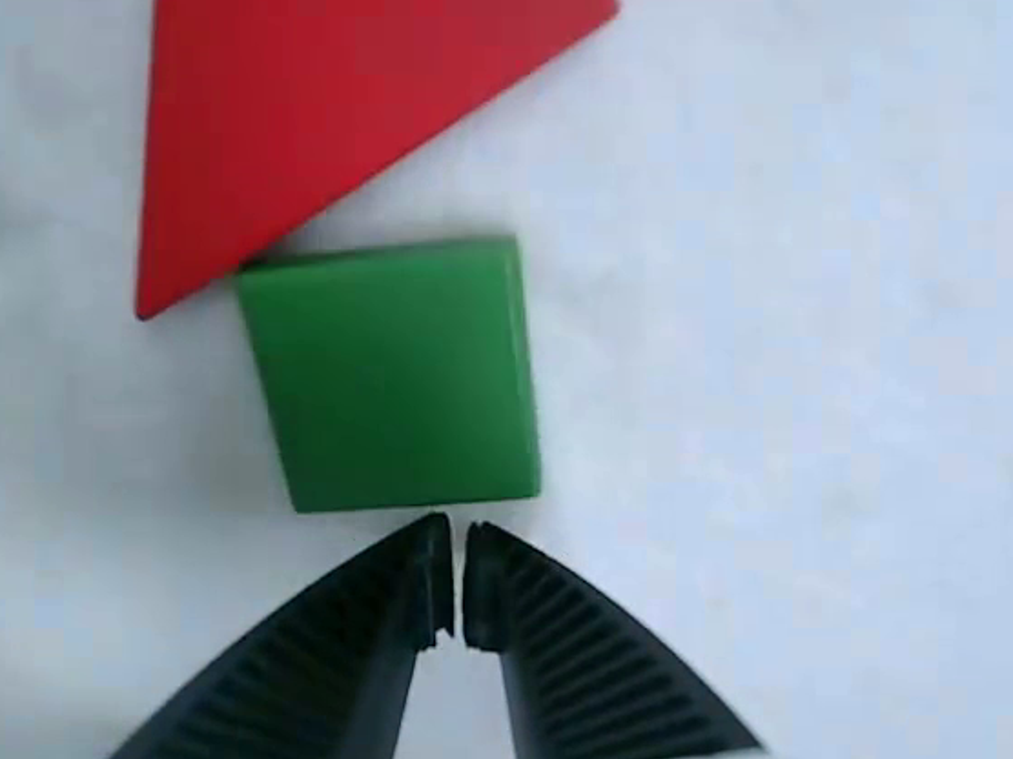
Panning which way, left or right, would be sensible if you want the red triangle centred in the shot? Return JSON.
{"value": "left"}
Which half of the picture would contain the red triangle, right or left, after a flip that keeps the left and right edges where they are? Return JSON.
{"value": "left"}
